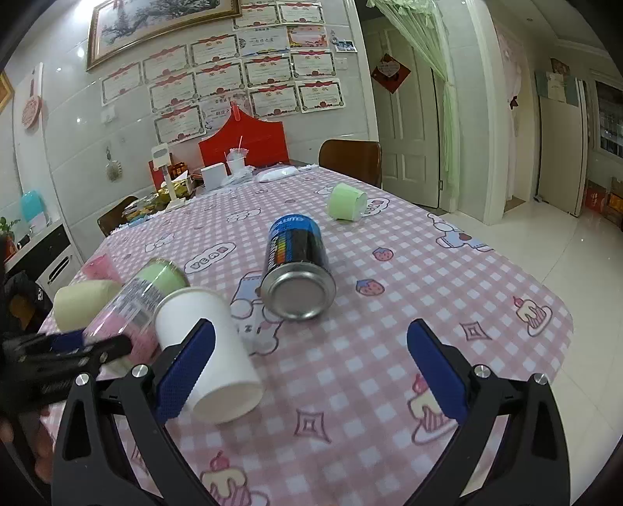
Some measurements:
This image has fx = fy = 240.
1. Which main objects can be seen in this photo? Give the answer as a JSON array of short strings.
["table with checked tablecloth", "cups", "can", "red bag", "chair", "certificates on wall", "framed picture", "door", "green curtain", "refrigerator", "gripper"]
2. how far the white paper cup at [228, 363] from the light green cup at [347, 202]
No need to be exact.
292 millimeters.
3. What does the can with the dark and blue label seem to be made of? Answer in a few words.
Thin metal
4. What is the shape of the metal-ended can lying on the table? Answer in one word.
Cylinder
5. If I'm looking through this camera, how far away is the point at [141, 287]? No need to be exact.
193 millimeters.
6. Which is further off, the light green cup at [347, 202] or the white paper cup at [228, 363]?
The light green cup.
